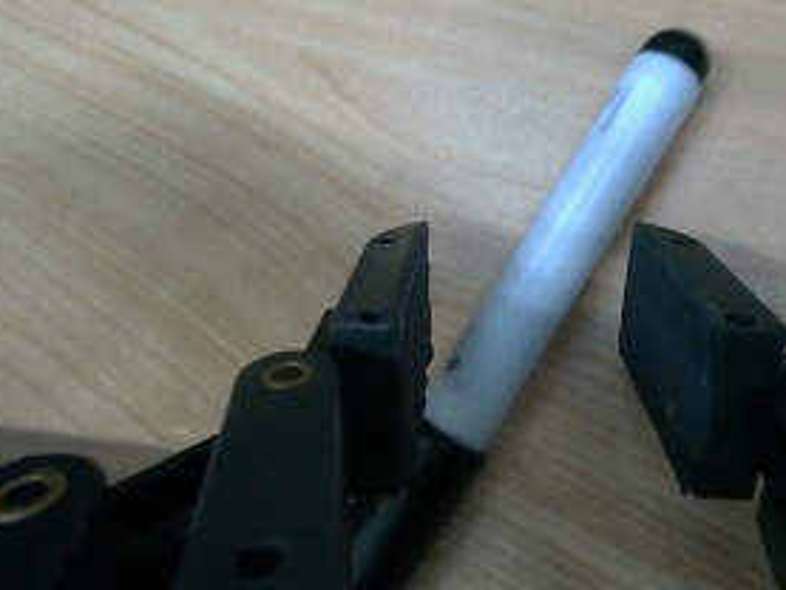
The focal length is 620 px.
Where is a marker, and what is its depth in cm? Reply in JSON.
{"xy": [628, 140], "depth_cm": 11.6}
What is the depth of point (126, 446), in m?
0.141
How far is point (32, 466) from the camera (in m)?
0.058
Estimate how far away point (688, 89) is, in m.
0.117
